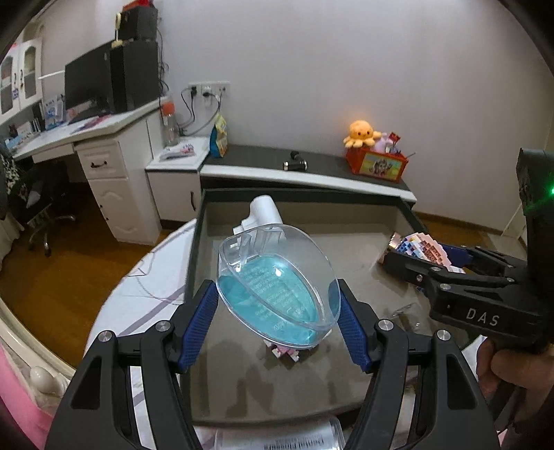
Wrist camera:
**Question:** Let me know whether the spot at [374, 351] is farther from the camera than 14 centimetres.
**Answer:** No.

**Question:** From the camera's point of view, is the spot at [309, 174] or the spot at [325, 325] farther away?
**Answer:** The spot at [309, 174].

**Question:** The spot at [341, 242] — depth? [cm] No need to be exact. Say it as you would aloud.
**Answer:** Twenty-seven centimetres.

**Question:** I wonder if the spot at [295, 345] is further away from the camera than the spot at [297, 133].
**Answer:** No.

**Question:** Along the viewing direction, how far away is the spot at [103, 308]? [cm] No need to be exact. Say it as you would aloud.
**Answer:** Seventeen centimetres.

